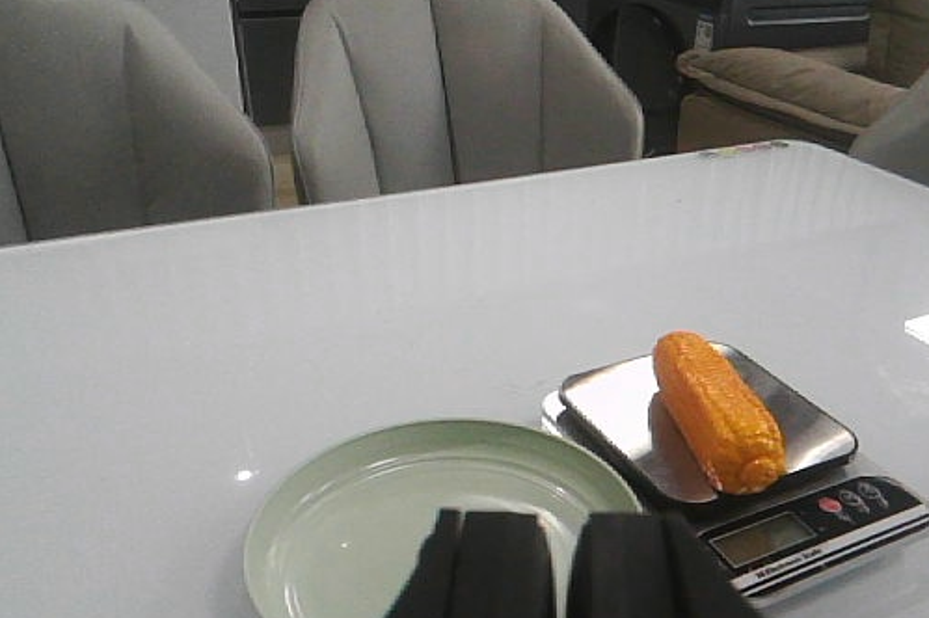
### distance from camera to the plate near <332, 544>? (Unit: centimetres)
~46.9 cm

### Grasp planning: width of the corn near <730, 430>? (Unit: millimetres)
~43 mm

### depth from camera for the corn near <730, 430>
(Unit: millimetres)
~466 mm

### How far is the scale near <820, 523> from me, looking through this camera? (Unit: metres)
~0.483 m

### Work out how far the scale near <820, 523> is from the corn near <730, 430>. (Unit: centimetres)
~7.3 cm

